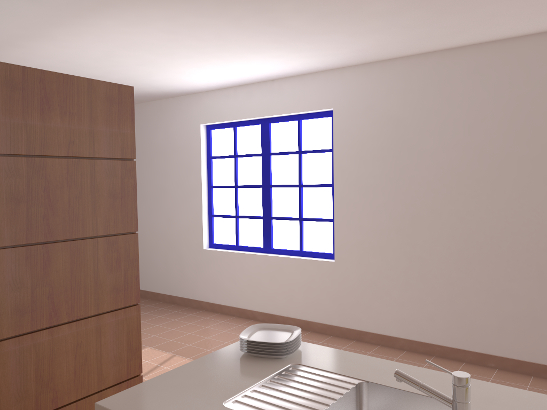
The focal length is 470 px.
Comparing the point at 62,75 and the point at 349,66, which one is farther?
the point at 349,66

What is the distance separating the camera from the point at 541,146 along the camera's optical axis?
11.2ft

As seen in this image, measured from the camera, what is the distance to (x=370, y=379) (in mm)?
1584

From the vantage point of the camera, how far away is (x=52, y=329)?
87.8 inches

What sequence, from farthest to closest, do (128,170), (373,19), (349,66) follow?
1. (349,66)
2. (373,19)
3. (128,170)

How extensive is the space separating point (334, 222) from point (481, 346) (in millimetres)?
1596

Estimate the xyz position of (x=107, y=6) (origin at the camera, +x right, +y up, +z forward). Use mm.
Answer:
(-962, 1150, 2737)

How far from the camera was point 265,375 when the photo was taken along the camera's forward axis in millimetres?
1629

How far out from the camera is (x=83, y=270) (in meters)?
2.36

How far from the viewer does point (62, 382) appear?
2275 mm

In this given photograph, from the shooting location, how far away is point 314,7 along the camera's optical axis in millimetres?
2808

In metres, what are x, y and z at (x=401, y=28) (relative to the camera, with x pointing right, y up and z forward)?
(0.87, 1.20, 3.22)

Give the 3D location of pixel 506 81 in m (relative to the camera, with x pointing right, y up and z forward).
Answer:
(1.73, 0.92, 3.53)

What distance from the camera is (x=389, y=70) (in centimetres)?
406

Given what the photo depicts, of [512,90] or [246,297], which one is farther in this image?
[246,297]

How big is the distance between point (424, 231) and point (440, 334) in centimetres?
85

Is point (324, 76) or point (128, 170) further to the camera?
point (324, 76)

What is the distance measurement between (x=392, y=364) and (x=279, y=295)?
3.20m

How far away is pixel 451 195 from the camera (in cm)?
380

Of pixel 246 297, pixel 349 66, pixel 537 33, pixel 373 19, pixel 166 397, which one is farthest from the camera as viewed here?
pixel 246 297

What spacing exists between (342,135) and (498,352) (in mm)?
2202

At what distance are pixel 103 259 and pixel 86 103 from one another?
0.79m

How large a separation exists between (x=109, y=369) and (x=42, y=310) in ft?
1.71
